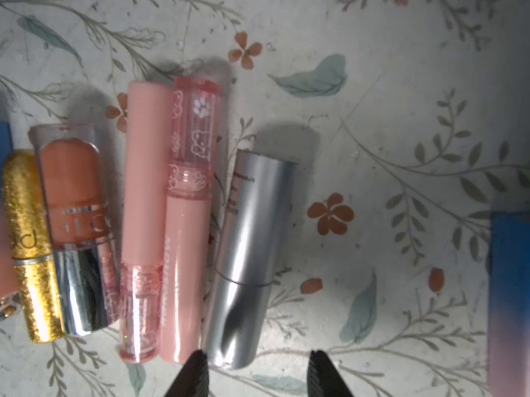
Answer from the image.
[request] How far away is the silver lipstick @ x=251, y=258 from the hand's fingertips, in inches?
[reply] 1.3 in
